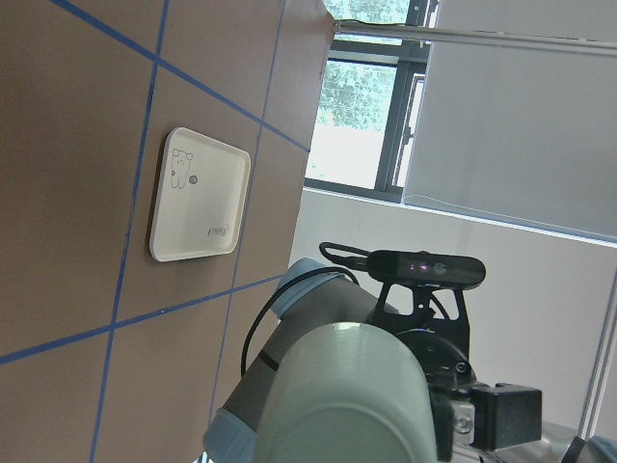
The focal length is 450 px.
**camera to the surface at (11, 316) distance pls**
Approximately 1.6ft.

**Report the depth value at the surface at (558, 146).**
Estimated at 7.3ft.

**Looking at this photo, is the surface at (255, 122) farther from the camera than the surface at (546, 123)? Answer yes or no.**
No

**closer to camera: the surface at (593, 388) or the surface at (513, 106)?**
The surface at (593, 388) is nearer.

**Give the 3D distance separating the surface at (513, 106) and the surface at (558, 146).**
Straight line: 1.0ft.

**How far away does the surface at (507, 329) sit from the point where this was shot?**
Roughly 7.4ft from the viewpoint.

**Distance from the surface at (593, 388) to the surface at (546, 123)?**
Around 4.9ft, point to point.

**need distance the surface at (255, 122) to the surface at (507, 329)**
Best guess: 6.0ft.

